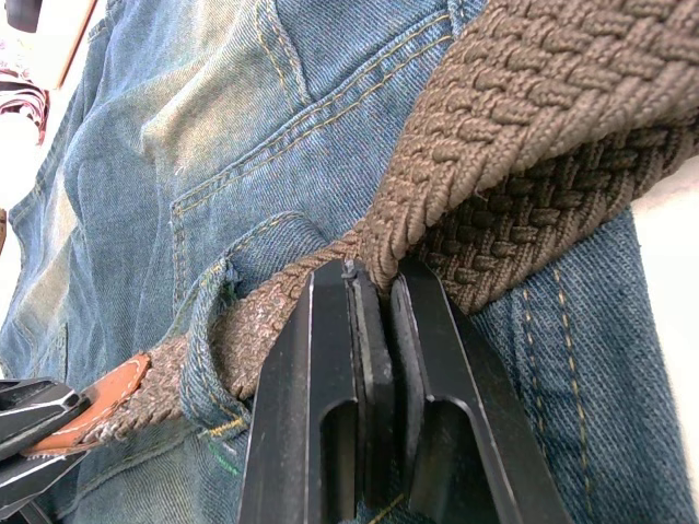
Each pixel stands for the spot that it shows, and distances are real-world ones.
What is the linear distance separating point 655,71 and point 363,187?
2.73 inches

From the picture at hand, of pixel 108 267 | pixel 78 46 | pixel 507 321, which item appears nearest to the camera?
pixel 507 321

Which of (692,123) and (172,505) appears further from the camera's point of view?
(172,505)

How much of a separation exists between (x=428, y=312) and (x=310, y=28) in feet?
0.34

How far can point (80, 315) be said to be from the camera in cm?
25.4

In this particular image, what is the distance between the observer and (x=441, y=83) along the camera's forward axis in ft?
0.27

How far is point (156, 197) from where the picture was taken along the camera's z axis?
0.20 m

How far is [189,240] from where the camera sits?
0.561ft

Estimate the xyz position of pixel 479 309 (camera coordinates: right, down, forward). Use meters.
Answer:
(0.025, 0.009, 0.084)

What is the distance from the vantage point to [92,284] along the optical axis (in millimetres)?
236

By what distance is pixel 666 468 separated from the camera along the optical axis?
66 mm

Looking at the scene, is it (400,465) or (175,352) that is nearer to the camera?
(400,465)

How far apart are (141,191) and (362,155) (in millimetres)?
144

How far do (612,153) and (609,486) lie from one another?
56 millimetres

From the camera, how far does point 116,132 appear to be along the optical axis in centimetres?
22.9

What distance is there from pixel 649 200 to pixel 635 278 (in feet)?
0.04

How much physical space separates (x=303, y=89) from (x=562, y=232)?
0.09 m

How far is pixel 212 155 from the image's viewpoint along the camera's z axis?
0.17 m

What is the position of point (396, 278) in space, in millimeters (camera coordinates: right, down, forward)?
(8, 3, 78)

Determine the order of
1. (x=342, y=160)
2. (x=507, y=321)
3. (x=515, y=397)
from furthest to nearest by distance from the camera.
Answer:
(x=342, y=160)
(x=507, y=321)
(x=515, y=397)

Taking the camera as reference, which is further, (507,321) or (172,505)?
(172,505)

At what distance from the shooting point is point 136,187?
0.22 meters

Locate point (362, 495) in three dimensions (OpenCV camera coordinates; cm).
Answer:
(0.2, 3.7, 6.8)
